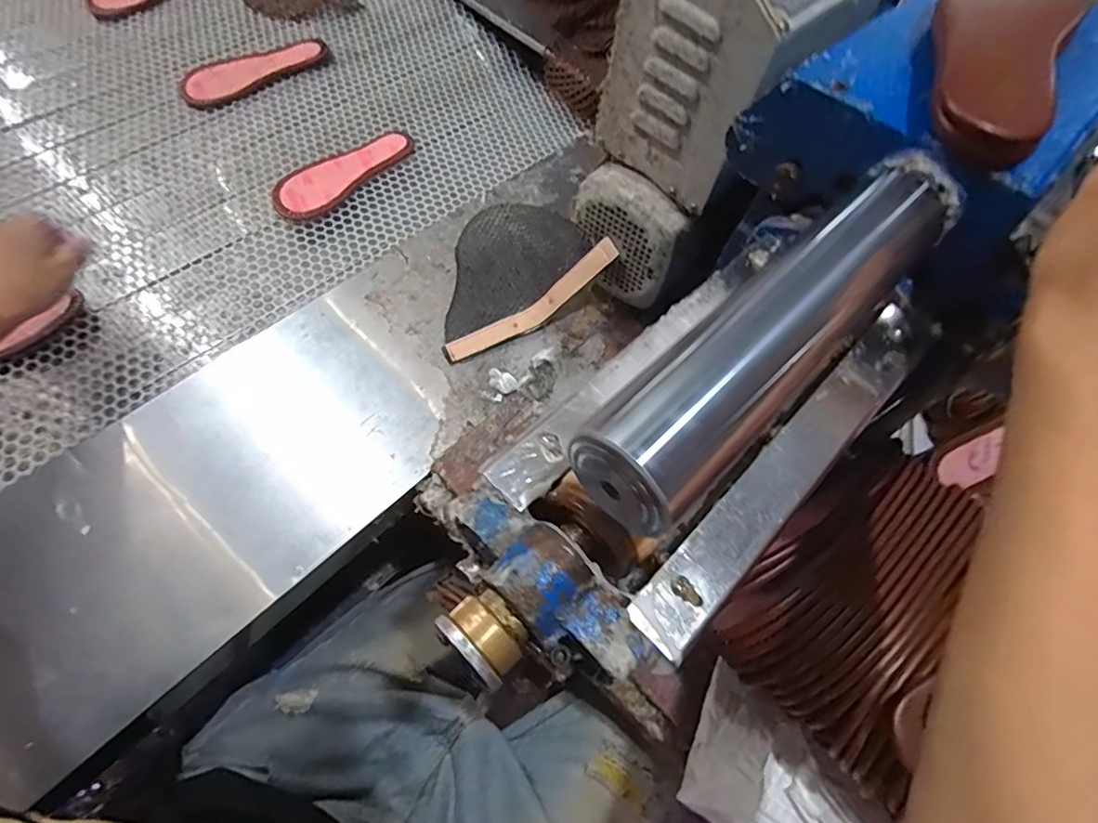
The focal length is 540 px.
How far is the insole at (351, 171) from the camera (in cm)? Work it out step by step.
Endpoints: (275, 209), (413, 140)
Actual span ≈ 21.5 cm
Span in pixels = √((413 − 275)² + (209 − 140)²) = 154 px
Distance from the camera = focal length × actual span ÷ span in pixels = 540 × 21.5 ÷ 154 = 75.4 cm
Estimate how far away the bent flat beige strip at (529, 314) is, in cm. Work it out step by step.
Endpoints: (450, 361), (618, 249)
Actual span ≈ 22.7 cm
Span in pixels = √((618 − 450)² + (361 − 249)²) = 202 px
Distance from the camera = focal length × actual span ÷ span in pixels = 540 × 22.7 ÷ 202 = 60.7 cm
